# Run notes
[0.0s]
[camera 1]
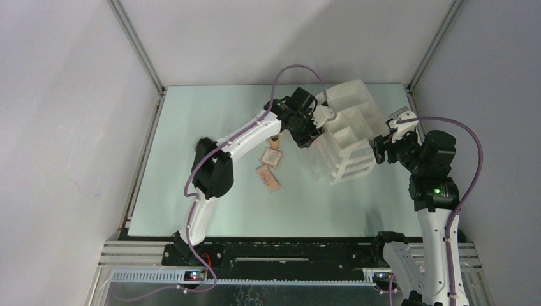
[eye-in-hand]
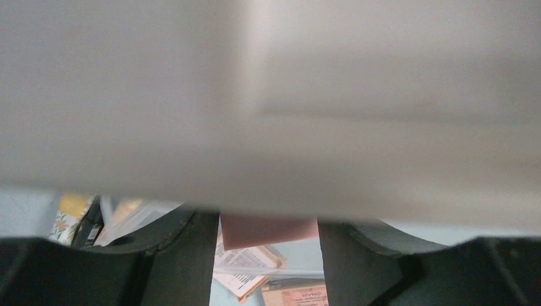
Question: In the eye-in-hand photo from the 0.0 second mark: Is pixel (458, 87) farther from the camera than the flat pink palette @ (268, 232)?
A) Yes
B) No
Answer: A)

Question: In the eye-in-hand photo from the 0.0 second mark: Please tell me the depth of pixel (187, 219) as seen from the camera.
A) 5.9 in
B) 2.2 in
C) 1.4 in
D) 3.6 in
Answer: D)

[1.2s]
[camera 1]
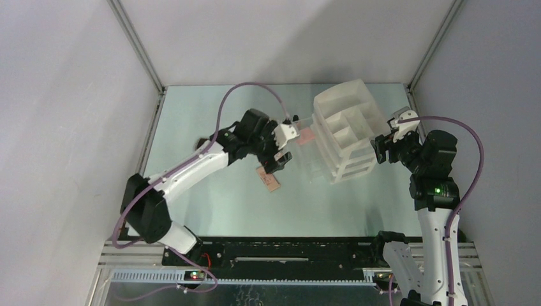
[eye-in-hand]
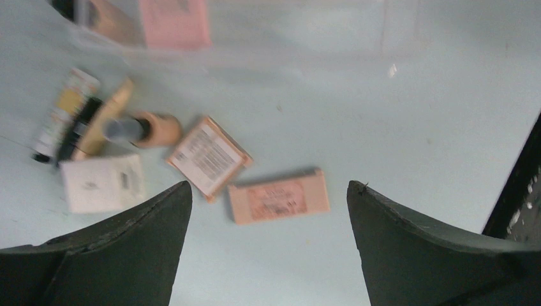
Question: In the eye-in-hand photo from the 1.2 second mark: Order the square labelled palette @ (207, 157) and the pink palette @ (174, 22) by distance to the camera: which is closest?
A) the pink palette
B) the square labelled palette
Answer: A)

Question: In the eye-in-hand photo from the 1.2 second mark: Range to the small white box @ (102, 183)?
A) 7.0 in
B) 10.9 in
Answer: B)

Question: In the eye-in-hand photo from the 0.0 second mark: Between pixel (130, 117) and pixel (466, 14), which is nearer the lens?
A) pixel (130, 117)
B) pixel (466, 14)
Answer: B)

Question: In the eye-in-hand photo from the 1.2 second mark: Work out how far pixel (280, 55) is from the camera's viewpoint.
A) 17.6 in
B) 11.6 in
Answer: B)

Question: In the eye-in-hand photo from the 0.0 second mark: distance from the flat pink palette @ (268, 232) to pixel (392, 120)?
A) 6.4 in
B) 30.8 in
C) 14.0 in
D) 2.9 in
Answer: A)

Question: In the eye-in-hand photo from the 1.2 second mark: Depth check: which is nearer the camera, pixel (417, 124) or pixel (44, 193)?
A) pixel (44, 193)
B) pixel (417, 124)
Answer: B)

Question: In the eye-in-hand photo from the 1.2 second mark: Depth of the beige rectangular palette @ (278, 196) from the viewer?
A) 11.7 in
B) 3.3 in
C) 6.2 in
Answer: A)

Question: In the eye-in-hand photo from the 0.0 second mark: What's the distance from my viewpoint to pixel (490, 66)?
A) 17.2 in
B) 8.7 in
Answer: B)

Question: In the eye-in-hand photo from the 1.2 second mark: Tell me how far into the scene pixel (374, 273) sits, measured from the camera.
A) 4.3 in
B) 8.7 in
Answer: A)

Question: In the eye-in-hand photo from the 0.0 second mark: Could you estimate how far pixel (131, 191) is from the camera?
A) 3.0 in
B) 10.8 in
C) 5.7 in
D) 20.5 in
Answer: B)

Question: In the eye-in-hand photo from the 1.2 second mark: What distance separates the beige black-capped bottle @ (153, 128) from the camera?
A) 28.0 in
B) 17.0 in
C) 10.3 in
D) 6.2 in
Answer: C)

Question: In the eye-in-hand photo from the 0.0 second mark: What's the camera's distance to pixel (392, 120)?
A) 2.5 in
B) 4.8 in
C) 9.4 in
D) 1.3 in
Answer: C)

